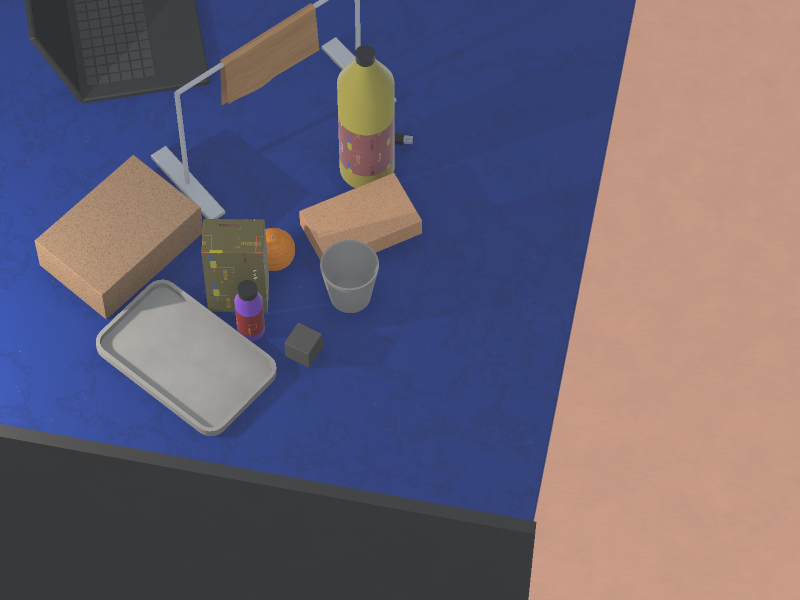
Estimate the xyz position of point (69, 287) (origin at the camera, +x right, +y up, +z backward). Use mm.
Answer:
(-516, 20, -4173)

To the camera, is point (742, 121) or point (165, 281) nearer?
point (165, 281)

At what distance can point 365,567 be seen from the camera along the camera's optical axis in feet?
13.235

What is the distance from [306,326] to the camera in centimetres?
409.8

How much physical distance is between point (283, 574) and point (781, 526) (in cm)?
102.7

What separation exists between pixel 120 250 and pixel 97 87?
36.3 cm

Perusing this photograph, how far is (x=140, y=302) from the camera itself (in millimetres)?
4164

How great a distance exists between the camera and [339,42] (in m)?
4.412

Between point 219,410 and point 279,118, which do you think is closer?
point 219,410

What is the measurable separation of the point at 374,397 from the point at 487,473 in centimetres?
21.4

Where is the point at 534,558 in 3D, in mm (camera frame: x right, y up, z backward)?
(235, -451, -4659)

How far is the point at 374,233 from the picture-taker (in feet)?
13.739

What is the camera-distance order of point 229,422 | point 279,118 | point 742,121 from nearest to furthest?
point 229,422, point 279,118, point 742,121

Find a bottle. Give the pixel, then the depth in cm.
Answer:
(249, 311), 405.9 cm

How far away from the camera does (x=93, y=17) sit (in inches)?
174.64

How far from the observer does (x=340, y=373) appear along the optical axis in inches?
161.58

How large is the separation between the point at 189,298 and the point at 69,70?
45.7 cm

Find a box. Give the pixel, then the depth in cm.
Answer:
[363,217], 420.3 cm

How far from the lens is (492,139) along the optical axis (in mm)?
4327
